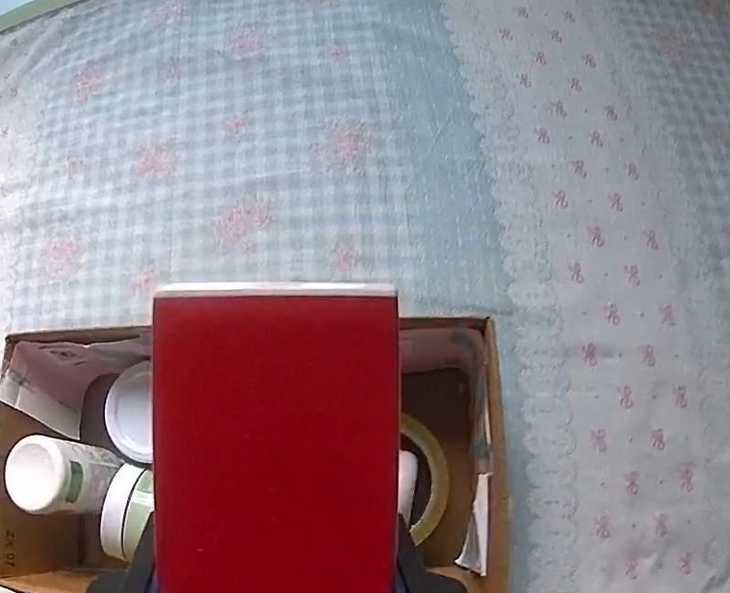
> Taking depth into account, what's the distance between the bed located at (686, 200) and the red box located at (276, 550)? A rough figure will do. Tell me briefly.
Around 45 cm.
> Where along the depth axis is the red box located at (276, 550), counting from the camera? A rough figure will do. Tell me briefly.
Approximately 8 cm.
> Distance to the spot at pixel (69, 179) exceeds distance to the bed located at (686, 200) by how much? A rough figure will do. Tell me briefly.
The spot at pixel (69, 179) is farther by 6 cm.
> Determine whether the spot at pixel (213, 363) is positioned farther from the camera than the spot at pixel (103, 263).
No
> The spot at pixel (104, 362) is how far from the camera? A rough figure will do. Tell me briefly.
36 cm.
